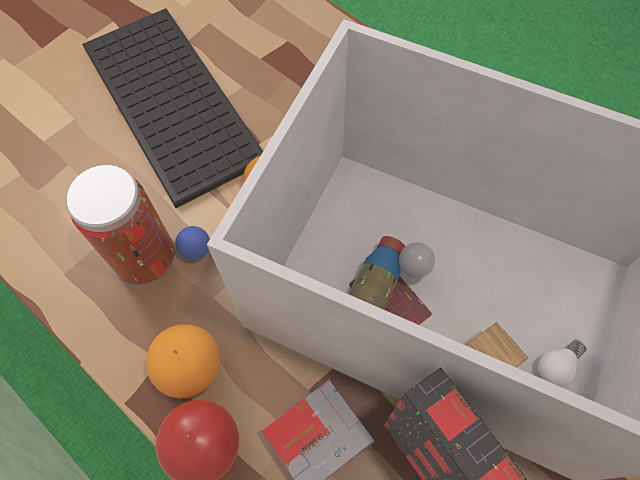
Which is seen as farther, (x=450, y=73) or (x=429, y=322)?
(x=429, y=322)

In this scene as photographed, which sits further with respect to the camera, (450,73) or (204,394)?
(204,394)

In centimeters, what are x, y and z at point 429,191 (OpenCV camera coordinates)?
(13.6, -6.0, 72.3)

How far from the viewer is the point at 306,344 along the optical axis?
1.947 feet

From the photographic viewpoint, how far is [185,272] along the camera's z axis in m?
0.684

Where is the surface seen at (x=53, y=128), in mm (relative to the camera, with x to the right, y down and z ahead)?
(-353, -148, 773)

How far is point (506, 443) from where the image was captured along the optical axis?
576 mm

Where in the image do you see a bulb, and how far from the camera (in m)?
[561, 363], 0.594 m

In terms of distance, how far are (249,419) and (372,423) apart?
0.129 meters

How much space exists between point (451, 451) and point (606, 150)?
0.309 m

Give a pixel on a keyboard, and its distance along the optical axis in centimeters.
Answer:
(173,106), 76.5 centimeters

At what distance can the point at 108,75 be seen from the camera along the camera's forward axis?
0.788 m

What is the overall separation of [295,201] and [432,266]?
16.4 cm

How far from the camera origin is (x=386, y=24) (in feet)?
6.780

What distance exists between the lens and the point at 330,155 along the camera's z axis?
2.241 ft

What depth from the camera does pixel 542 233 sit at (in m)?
0.696

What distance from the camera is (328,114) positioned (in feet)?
1.981

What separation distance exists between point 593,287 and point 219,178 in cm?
45.9
